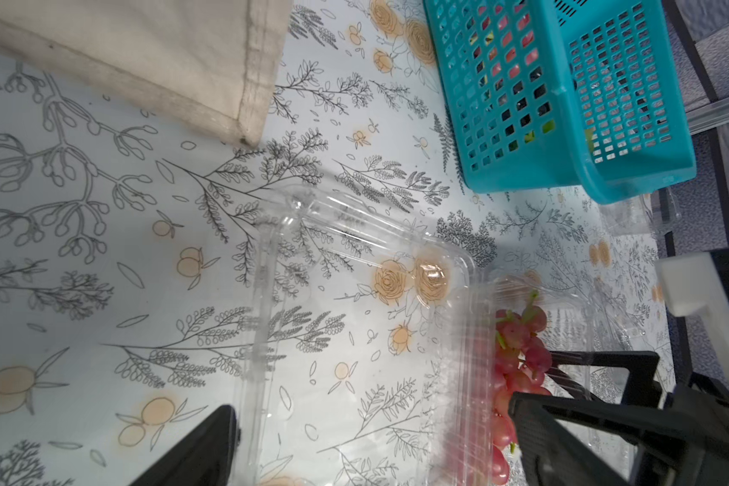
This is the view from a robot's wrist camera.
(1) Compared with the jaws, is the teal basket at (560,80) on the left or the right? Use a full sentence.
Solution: Relative to the end effector, the teal basket at (560,80) falls on the right.
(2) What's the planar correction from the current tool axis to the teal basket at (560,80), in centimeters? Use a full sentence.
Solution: The sideways and vertical offset from the gripper's axis to the teal basket at (560,80) is 10.2 centimeters right and 9.6 centimeters up.
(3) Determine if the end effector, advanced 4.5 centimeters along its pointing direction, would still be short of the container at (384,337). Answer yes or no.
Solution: yes
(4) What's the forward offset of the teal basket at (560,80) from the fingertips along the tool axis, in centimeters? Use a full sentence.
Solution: The teal basket at (560,80) lies ahead of the gripper tips, along the gripper axis, by 11.7 centimeters.
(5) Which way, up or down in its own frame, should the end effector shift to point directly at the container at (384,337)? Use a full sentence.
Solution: In the gripper's frame, the vertical direction toward the container at (384,337) is down.
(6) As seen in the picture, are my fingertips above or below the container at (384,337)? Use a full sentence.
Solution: In the picture, the fingertips are below the container at (384,337).
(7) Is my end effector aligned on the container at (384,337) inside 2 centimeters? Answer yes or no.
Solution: no
